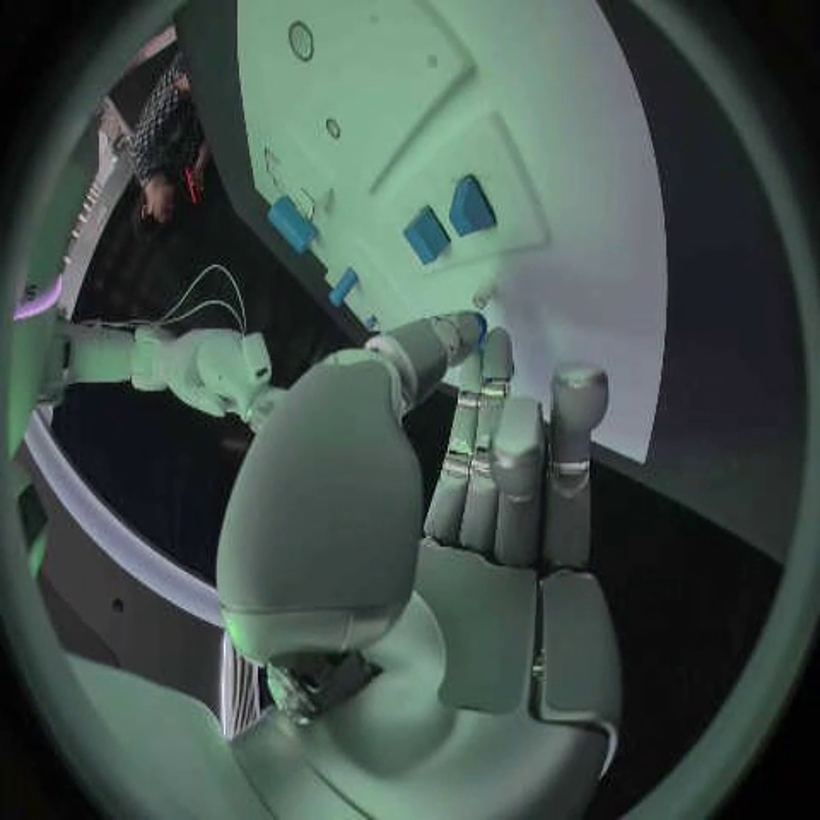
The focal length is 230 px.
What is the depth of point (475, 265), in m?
0.13
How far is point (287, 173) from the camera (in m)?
0.15
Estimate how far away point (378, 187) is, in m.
0.12
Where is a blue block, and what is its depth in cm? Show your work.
Location: (426, 234)
Endpoints: (415, 218), (439, 255)
Size in the image = sqrt((439 - 415)**2 + (255 - 218)**2) = 44 px
Physical size ~ 2.2 cm
Depth = focal length * physical size / size in the image = 230 * 2.2 / 44 = 11.5 cm
